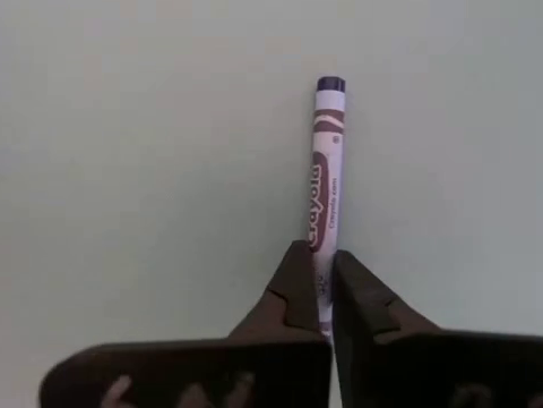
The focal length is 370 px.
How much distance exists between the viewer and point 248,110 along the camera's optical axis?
9.9 centimetres

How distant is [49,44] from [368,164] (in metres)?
0.090

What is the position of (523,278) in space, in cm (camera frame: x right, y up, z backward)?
(7.5, -2.2, -10.6)

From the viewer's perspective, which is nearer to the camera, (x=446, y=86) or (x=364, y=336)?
(x=364, y=336)

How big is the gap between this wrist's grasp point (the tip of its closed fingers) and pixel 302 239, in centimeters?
1.2

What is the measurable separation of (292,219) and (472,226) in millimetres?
53

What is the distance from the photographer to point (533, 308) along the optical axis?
0.348 feet

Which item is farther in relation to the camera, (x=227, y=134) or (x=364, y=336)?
(x=227, y=134)

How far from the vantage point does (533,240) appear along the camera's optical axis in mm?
105

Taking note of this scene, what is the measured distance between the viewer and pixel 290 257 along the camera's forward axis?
0.096m

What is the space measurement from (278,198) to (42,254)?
0.211 feet

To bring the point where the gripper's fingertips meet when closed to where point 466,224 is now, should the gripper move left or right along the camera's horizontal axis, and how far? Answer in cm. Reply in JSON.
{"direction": "right", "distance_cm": 4.2}

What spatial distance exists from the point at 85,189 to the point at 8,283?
3.2cm

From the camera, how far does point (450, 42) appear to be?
10.1 cm

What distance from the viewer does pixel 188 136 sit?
9.9 centimetres

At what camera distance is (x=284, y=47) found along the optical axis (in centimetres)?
9.9

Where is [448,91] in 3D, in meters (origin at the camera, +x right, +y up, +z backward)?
(0.050, 0.032, -0.102)

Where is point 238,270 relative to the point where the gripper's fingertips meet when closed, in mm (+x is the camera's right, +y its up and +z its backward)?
(-23, 1, 7)

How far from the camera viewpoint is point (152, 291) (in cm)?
10.0

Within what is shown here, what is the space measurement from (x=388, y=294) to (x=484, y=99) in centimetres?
6.7

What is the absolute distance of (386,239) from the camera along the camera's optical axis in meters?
0.103

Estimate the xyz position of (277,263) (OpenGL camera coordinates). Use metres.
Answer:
(0.002, -0.017, -0.102)
